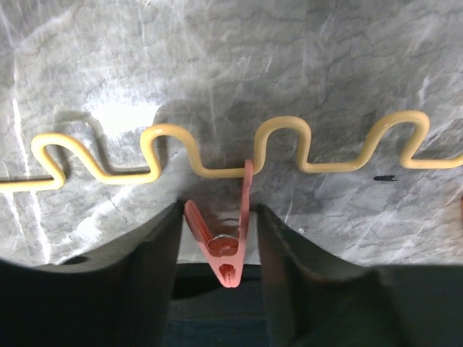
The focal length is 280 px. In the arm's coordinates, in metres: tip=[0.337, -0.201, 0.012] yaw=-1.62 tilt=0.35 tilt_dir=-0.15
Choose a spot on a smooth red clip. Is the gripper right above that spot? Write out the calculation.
Smooth red clip: at (224, 251)
Going straight down, the gripper lands at: (219, 205)
Gap right in the picture ~ 0.002 m
Gap up in the picture ~ -0.024 m
Picture right, in the arm's axes = (cos(yaw), sin(yaw)) = (cos(-1.62), sin(-1.62)) = (-0.049, -0.999)
Picture up, in the arm's axes = (-sin(yaw), cos(yaw)) = (0.999, -0.049)
Move = gap right * picture right + gap up * picture up = 0.002 * (-0.049, -0.999) + (-0.024) * (0.999, -0.049) = (-0.024, -0.001) m
Goal = tip + move = (0.337, -0.201) + (-0.024, -0.001) = (0.313, -0.202) m
Distance to move = sqrt((-0.024)**2 + (-0.001)**2) = 0.024 m
Lined up (within 0.02 m)? 0.024 >= 0.02, so no
